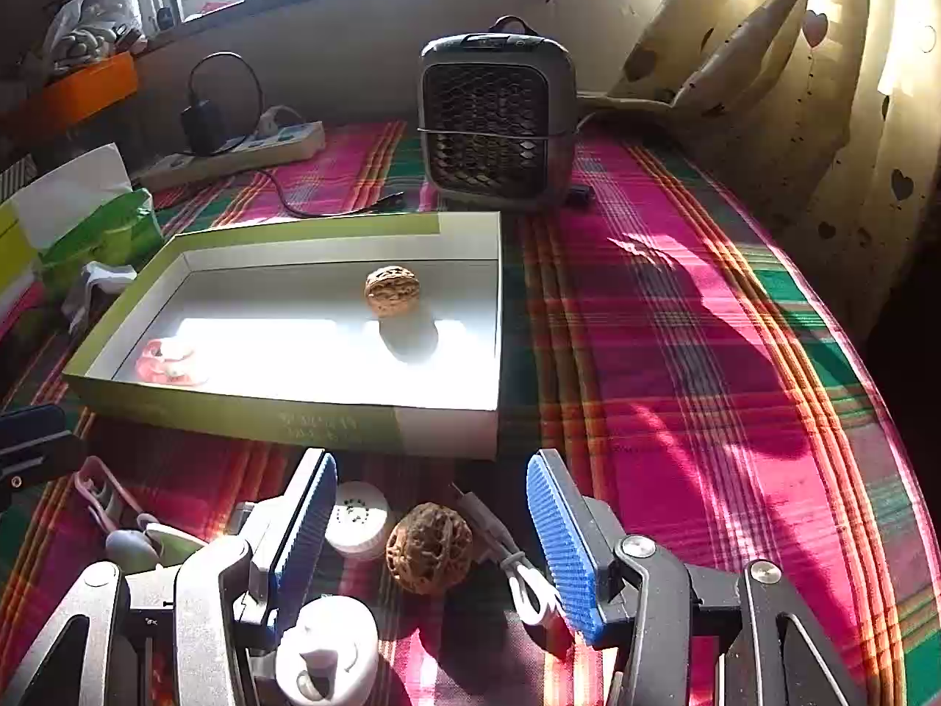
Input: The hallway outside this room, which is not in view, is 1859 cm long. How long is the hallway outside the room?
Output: The hallway is 1859 cm long.
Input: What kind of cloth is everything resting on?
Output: Everything rests on a bright pink plaid cloth with green, orange and white stripes.
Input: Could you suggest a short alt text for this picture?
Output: A robotic gripper with blue pads reaches toward a walnut on a sunlit table, with an open shallow box behind it.
Input: How wide do my fingers need to spread to hold the walnut at pixel 391,290?
Output: Around 3.0 cm.
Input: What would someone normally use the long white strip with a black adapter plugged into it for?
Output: Powering several electrical devices
